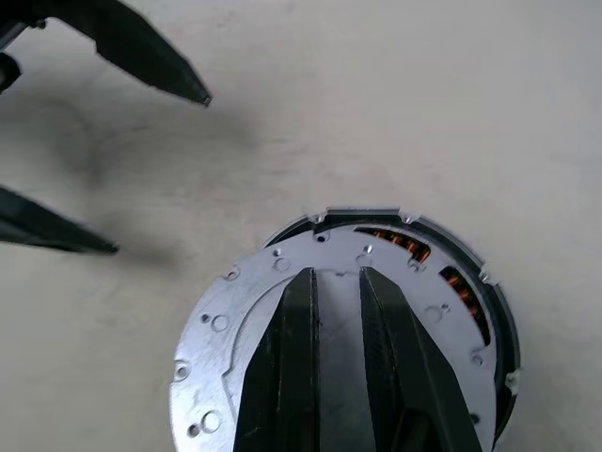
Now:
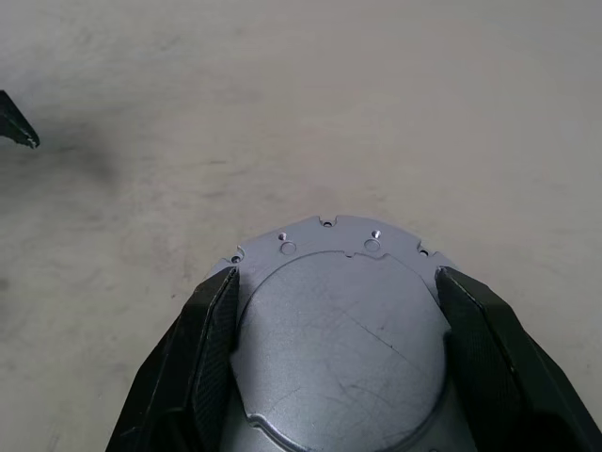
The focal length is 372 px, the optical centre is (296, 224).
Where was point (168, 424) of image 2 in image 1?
on the gripper
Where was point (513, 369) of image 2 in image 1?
on the gripper
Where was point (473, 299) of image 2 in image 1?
on the gripper
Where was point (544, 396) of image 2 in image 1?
on the gripper
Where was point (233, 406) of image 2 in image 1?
on the gripper
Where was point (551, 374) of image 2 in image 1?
on the gripper
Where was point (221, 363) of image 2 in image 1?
on the gripper
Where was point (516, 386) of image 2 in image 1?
on the gripper
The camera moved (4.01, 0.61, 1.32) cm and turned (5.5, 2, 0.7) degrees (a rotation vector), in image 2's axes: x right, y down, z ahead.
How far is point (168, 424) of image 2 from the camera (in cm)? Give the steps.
In image 1: it moves with the camera, so can't triangulate
Depth by eye ≈ 6.0 cm
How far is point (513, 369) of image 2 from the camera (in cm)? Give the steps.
In image 1: it moves with the camera, so can't triangulate
Depth by eye ≈ 6.5 cm
